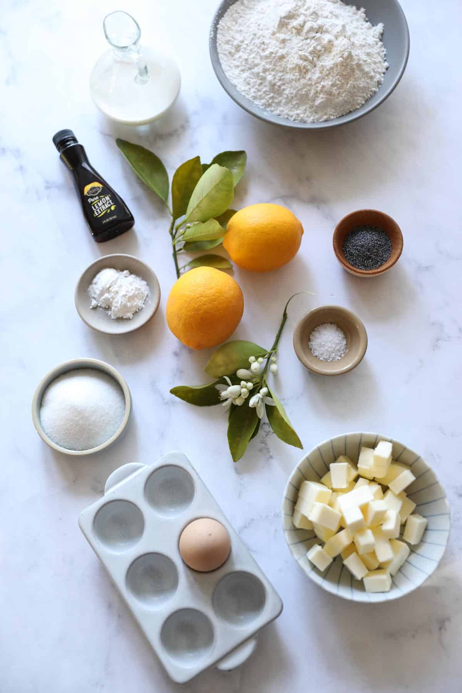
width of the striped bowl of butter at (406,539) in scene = 5.7 in.
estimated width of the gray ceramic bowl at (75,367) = 3.6 in.
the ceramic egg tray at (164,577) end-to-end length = 7.9 in.
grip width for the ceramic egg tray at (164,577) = 4.4 in.
